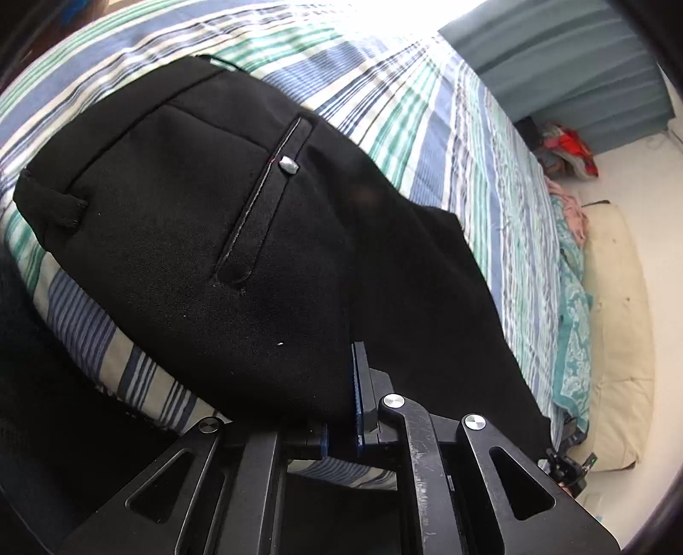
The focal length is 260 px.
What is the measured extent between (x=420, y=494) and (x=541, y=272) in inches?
32.77

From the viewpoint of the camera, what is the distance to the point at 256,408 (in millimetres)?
73

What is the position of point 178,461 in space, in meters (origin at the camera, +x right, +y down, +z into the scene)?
(-0.039, 0.044, 0.044)

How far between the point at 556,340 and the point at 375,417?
922 millimetres

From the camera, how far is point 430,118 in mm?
337

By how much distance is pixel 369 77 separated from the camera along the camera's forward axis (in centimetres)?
26.9

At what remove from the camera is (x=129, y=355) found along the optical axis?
9.0 cm

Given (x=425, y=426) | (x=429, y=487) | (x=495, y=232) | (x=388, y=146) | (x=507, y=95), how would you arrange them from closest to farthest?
(x=429, y=487) < (x=425, y=426) < (x=388, y=146) < (x=495, y=232) < (x=507, y=95)

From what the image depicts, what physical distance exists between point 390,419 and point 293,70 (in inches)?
11.41

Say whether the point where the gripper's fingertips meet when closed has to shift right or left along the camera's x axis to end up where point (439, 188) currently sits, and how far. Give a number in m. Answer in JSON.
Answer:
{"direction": "right", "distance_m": 0.120}

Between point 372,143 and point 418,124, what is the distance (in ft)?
0.447

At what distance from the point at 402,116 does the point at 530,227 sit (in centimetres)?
61.5

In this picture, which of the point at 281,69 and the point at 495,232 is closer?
the point at 281,69

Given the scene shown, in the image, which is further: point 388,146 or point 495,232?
point 495,232

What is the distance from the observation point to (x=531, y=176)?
0.944 m

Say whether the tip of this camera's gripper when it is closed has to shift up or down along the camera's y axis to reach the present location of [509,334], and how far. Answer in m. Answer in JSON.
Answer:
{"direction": "down", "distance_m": 0.042}

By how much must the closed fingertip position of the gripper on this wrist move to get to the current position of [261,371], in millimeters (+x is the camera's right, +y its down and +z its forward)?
(-22, -9, -59)

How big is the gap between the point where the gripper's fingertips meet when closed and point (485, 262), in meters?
0.281

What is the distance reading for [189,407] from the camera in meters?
0.099

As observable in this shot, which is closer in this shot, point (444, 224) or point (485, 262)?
point (444, 224)

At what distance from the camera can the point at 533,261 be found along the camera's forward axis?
57.1cm

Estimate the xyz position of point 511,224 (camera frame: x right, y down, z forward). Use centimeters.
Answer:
(37.9, -12.8, 47.4)

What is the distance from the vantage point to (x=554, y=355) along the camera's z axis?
595mm

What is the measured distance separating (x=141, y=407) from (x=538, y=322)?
70.9 cm

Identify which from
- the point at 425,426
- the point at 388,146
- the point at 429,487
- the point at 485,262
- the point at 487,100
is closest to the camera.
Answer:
the point at 429,487

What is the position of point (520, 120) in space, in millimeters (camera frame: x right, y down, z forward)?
(1513, -1350, 1469)

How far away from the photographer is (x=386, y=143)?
245 mm
